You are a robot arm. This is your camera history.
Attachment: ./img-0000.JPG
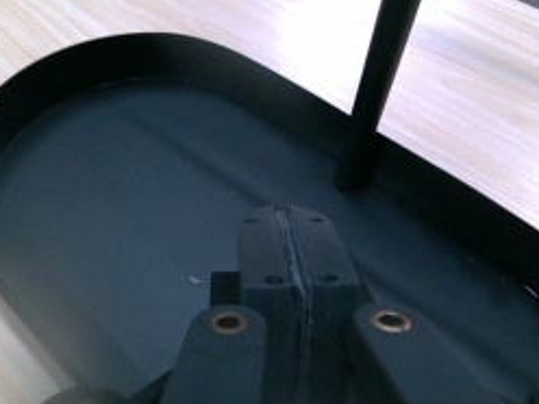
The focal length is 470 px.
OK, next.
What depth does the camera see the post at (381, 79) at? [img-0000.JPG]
Depth: 7.0 in.
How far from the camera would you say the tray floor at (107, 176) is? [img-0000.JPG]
I'd say 8.9 in.
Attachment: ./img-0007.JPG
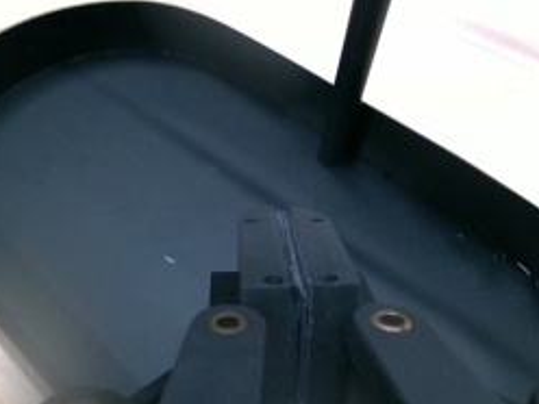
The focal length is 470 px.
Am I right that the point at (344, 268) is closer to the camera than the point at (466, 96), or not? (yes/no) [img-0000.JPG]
yes
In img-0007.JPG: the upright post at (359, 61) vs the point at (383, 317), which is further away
That would be the upright post at (359, 61).
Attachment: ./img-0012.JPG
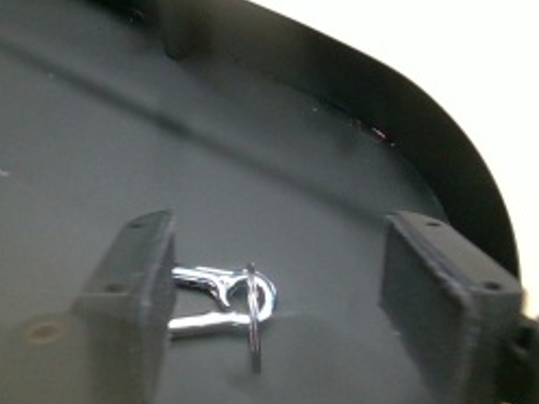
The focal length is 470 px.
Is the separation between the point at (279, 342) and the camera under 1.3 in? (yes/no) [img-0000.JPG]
no
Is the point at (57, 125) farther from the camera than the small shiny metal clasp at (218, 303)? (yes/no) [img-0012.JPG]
yes
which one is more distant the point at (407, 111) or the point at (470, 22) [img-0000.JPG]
The farther one is the point at (470, 22).
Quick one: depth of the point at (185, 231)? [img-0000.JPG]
It's roughly 8.3 in from the lens.
